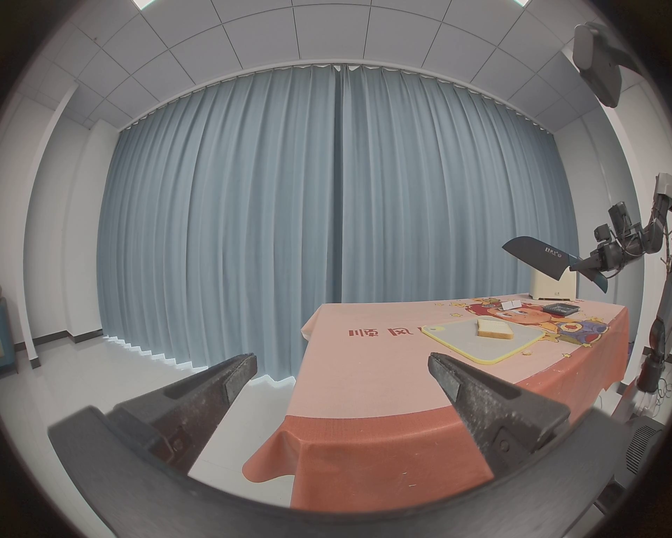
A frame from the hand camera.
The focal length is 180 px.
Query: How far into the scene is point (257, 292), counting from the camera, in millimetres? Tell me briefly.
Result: The camera is separated from point (257, 292) by 1218 millimetres.
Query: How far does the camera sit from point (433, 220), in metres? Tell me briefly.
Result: Measured from the camera, point (433, 220) is 1.213 metres away.
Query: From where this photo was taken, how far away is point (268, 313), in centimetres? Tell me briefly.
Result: Seen from the camera, point (268, 313) lies at a depth of 119.7 centimetres.
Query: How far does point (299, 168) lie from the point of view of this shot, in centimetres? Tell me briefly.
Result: The range from the camera to point (299, 168) is 116.9 centimetres.
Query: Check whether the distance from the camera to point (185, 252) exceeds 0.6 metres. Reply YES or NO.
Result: YES.
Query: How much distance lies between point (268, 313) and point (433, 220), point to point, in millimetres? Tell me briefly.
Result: Point (268, 313) and point (433, 220) are 1345 millimetres apart.
